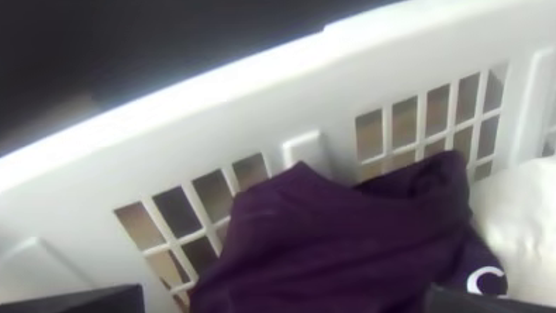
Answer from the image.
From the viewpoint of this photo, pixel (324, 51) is 212 mm away.
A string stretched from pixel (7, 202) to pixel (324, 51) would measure 158 mm.
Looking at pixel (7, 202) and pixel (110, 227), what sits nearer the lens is pixel (7, 202).
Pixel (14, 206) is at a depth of 197 mm.
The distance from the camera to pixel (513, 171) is 289 mm.
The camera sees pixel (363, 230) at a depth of 218 mm.
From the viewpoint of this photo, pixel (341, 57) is 211 mm away.
